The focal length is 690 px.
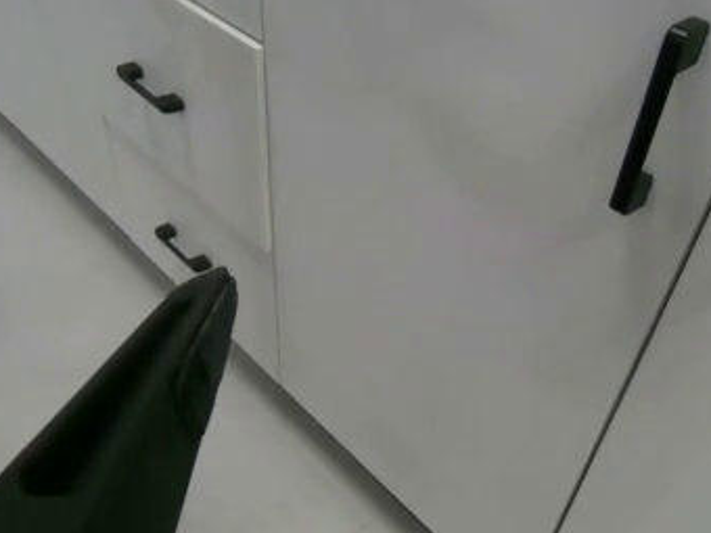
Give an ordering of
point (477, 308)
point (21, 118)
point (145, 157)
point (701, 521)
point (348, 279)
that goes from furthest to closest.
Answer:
point (21, 118) > point (145, 157) > point (348, 279) > point (477, 308) > point (701, 521)

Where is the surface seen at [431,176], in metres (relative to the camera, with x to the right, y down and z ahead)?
(0.054, -0.062, 0.479)

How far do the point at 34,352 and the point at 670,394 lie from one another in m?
0.896

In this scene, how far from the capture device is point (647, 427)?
15.83 inches

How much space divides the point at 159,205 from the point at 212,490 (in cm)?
36.4

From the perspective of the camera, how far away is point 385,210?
53.9 centimetres

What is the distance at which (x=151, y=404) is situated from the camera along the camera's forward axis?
0.093 m

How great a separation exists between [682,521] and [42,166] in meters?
1.244

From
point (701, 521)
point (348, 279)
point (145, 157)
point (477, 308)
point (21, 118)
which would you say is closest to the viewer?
point (701, 521)

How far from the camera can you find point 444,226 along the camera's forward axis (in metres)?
0.490

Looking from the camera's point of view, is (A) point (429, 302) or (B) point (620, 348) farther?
(A) point (429, 302)

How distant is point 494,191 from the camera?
43.5 centimetres

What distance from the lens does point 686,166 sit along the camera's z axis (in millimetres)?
320

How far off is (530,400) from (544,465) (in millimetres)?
58

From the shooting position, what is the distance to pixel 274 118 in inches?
24.34

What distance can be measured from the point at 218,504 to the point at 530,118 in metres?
0.648

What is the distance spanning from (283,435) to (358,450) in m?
0.183

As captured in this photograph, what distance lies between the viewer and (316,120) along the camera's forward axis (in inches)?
22.41

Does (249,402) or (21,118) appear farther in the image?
(21,118)

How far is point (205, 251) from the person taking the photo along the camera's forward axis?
2.825 feet

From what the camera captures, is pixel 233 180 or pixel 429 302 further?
pixel 233 180

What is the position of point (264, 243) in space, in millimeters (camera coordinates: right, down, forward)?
(-91, -22, 725)

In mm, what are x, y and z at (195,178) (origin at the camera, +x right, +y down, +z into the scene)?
(-174, -96, 793)
